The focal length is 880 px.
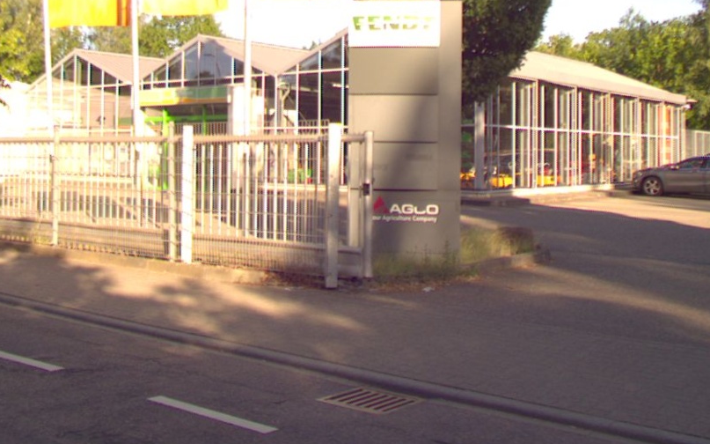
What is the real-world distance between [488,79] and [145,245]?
5.54m

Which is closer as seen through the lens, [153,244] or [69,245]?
[69,245]

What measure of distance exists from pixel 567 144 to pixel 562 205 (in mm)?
7161

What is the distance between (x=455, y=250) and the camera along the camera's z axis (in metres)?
11.7

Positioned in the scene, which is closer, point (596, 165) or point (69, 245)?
point (69, 245)

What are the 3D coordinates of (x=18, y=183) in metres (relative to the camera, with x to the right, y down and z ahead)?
(-5.01, -0.54, 12.71)

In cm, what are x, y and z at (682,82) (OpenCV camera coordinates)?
(1952, -824, 5404)

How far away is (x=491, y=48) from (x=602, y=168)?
2173cm

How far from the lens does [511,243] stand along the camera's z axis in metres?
12.7

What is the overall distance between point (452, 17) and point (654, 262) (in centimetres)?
406

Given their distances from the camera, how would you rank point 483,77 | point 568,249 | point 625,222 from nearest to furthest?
point 483,77 < point 568,249 < point 625,222

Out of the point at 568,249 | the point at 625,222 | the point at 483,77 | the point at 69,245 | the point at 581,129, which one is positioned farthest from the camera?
the point at 581,129

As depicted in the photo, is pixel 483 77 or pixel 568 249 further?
pixel 568 249

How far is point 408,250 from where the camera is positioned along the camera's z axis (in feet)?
36.1

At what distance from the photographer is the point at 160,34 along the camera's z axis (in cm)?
7580

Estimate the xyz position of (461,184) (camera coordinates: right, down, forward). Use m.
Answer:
(1.38, -0.49, 11.70)

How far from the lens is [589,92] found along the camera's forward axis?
104ft

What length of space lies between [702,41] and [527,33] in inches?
1836

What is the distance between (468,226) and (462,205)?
1.98 feet

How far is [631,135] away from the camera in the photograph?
1377 inches

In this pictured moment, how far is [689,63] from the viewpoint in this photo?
183ft

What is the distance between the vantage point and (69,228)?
12129 mm

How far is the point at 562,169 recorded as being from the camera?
99.7ft
